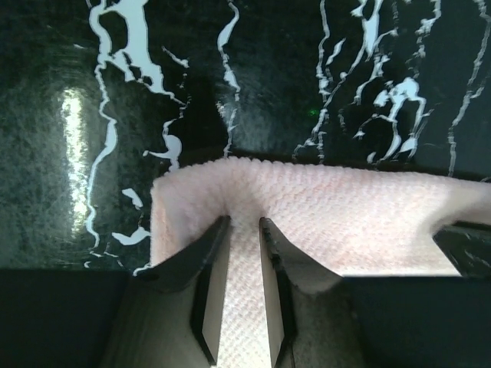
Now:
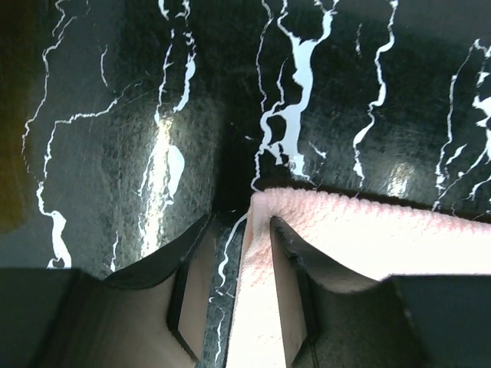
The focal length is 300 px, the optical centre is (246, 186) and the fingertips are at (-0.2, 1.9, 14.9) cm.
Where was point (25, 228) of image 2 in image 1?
out of view
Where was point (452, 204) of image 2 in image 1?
[339, 111]
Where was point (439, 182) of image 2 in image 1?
[322, 87]
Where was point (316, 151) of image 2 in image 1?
[174, 58]
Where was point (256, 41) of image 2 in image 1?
out of view
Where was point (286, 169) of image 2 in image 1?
[141, 87]
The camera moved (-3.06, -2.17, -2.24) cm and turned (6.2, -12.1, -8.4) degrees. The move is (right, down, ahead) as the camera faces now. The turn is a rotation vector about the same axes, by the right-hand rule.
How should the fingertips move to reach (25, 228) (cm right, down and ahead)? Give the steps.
Same point in image 1: out of view, so can't triangulate
Estimated depth ≈ 15.9 cm
Right of the camera ≈ -11.9 cm
Down from the camera ≈ 2.2 cm
From the fingertips = (right, down, depth) - fingertips = (-11.9, 2.2, 15.9) - (-0.2, 1.9, 14.9) = (-11.7, 0.3, 1.0) cm
Would the fingertips close on that exact spot? no
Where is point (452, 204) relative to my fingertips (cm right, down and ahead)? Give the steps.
Same point in image 1: (339, 111)
Lens distortion: small
Corrected for the turn = (339, 111) rotated by (-6.2, 12.1, 8.4) degrees = (420, 159)
Parallax in y = 159 - 204 = -45 px
Pixels from centre = 159 - 186 = -27 px
Depth = (focal length * move down - pixels from centre * move ahead) / parallax = (300 * (-2.17) - (-27) * (-2.24)) / (-45) = (-651 - 60.48) / (-45) = -711.48 / (-45) = 15.8 cm
Right of the camera ≈ 11.0 cm
Down from the camera ≈ 0.9 cm
From the fingertips = (right, down, depth) - fingertips = (11.0, 0.9, 15.8) - (-0.2, 1.9, 14.9) = (11.2, -1.0, 0.9) cm
Would the fingertips close on that exact spot? no
